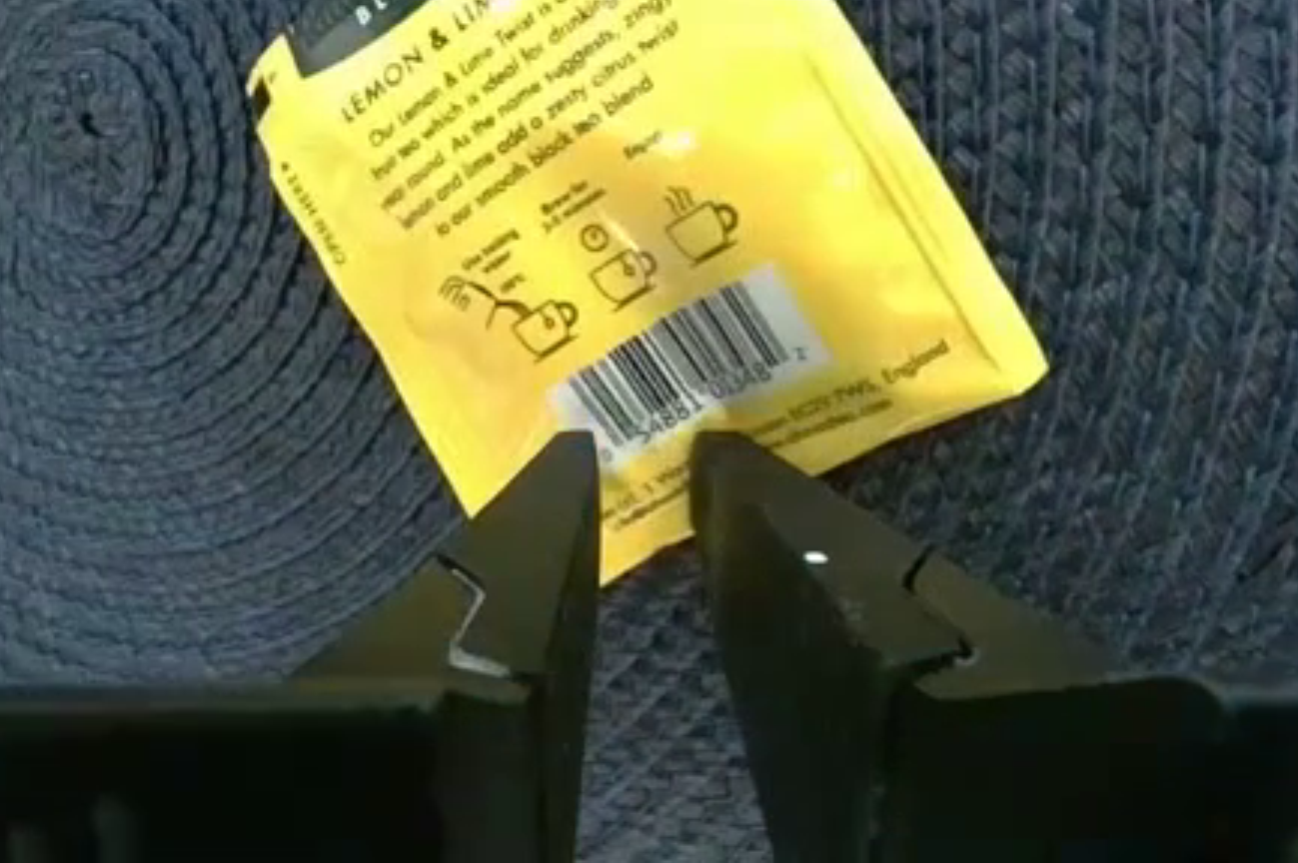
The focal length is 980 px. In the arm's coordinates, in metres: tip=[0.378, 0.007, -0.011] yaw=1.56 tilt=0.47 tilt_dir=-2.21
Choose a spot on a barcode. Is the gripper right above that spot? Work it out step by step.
Barcode: pixel (660, 427)
Spot straight below the gripper: (672, 488)
Offset right in the image ≈ 0.001 m
Offset up in the image ≈ 0.008 m
Image right, in the arm's axes = (cos(yaw), sin(yaw)) = (cos(1.56), sin(1.56)) = (0.011, 1.000)
Image up, in the arm's axes = (-sin(yaw), cos(yaw)) = (-1.000, 0.011)
Move = offset right × image right + offset up × image up = 0.001 × (0.011, 1.000) + 0.008 × (-1.000, 0.011) = (-0.008, 0.001) m
Target = tip + move = (0.378, 0.007) + (-0.008, 0.001) = (0.370, 0.008) m
Length of the move = √((-0.008)² + 0.001²) = 0.008 m
Lined up (within 0.02 m)? 0.008 < 0.02, so yes
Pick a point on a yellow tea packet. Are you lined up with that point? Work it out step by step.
Yellow tea packet: pixel (613, 175)
Spot straight below the gripper: (672, 488)
Offset right in the image ≈ -0.003 m
Offset up in the image ≈ 0.034 m
Image right, in the arm's axes = (cos(yaw), sin(yaw)) = (cos(1.56), sin(1.56)) = (0.011, 1.000)
Image up, in the arm's axes = (-sin(yaw), cos(yaw)) = (-1.000, 0.011)
Move = offset right × image right + offset up × image up = -0.003 × (0.011, 1.000) + 0.034 × (-1.000, 0.011) = (-0.034, -0.003) m
Target = tip + move = (0.378, 0.007) + (-0.034, -0.003) = (0.344, 0.004) m
Length of the move = √((-0.034)² + (-0.003)²) = 0.034 m
Lined up (within 0.02 m)? 0.034 ≥ 0.02, so no
